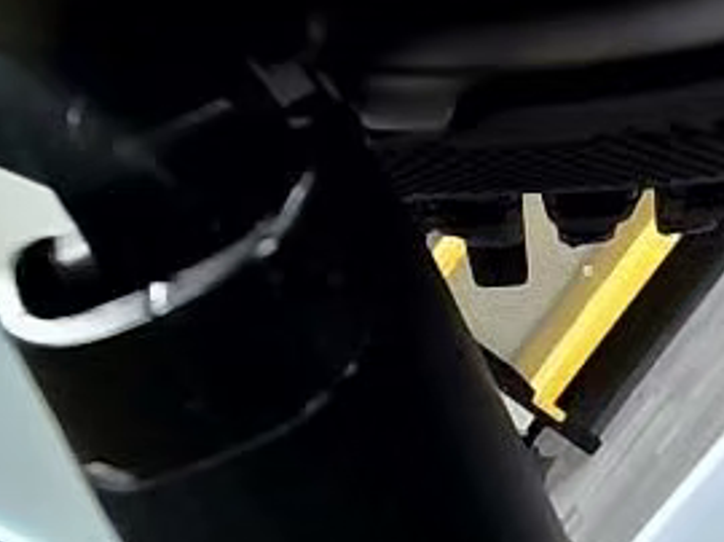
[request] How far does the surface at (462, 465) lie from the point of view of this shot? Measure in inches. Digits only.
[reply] 2.6
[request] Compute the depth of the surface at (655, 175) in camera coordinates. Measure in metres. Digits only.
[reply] 0.077
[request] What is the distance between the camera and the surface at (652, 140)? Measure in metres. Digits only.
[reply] 0.072
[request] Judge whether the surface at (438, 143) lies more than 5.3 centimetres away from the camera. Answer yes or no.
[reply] Yes.
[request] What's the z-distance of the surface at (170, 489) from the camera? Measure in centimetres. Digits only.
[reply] 6.3
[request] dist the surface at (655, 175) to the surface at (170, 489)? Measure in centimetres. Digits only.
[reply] 5.2
